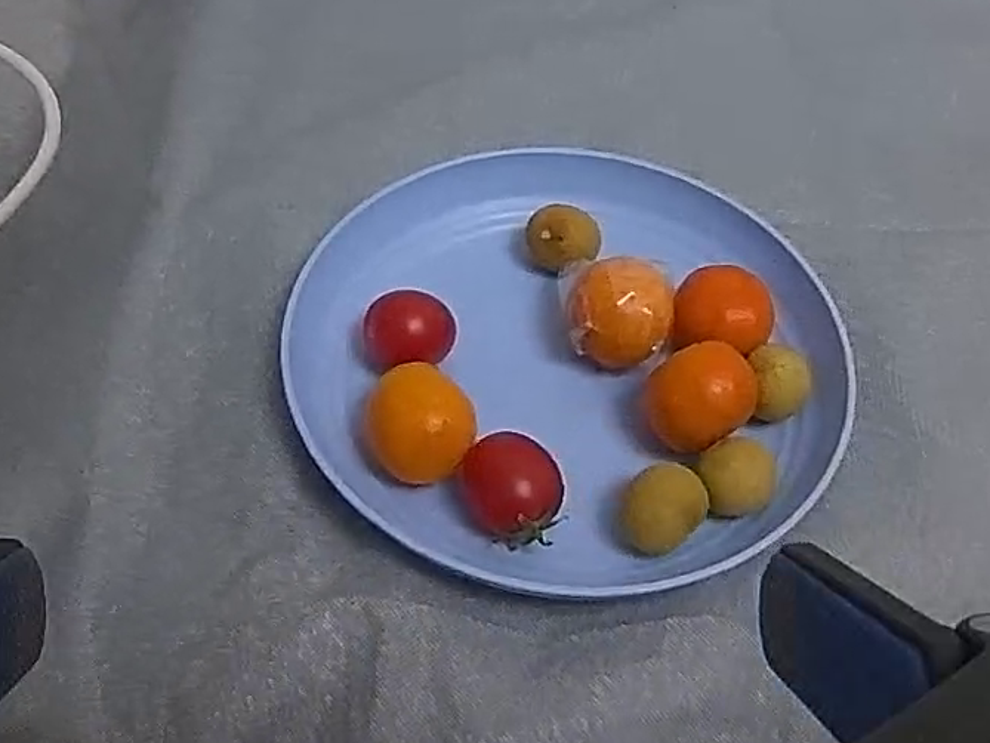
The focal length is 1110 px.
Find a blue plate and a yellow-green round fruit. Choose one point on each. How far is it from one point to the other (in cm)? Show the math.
Blue plate: pixel (444, 236), depth: about 42.1 cm
Yellow-green round fruit: pixel (782, 375), depth: about 35.4 cm
Gap across the image: about 12.2 cm
Depth gap = 42.1 - 35.4 = 6.7 cm
Total distance = sqrt(gap across the image^2 + depth gap^2) = sqrt(12.2^2 + 6.7^2) = 13.9 cm
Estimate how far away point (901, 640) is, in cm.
10.3
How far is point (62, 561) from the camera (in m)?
0.324
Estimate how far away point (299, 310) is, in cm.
37.5
